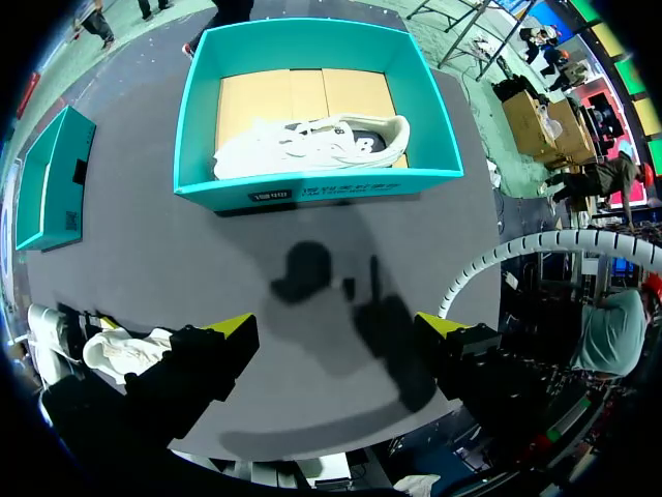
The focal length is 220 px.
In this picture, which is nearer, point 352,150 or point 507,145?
point 352,150

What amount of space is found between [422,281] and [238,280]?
1.100 feet

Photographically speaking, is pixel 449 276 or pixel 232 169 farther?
pixel 449 276

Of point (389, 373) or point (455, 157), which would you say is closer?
point (455, 157)

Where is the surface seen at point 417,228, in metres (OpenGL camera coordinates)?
(0.156, 0.019, -0.398)

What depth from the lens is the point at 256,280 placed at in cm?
33.6

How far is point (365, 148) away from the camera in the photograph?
1.064 feet

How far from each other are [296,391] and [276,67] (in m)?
0.637

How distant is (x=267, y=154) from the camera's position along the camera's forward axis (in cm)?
25.9

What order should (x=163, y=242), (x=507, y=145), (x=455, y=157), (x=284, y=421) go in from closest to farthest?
(x=455, y=157), (x=163, y=242), (x=284, y=421), (x=507, y=145)

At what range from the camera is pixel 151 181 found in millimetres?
294

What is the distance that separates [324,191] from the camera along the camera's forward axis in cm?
29.0

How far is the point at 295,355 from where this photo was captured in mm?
344

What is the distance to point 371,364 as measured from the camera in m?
0.372

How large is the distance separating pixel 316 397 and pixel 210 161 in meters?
0.468

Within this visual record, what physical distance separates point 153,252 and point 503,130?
2.545 m

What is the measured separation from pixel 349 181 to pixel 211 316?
0.311 metres

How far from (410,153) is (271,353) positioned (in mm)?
443

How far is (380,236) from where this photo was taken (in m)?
0.381

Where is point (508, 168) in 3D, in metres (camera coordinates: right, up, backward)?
(1.576, 0.638, -1.464)

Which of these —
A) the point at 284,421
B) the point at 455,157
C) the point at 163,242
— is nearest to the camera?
the point at 455,157

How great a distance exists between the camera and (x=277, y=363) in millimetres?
337

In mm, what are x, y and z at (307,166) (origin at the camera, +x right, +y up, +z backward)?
(-34, 89, -258)
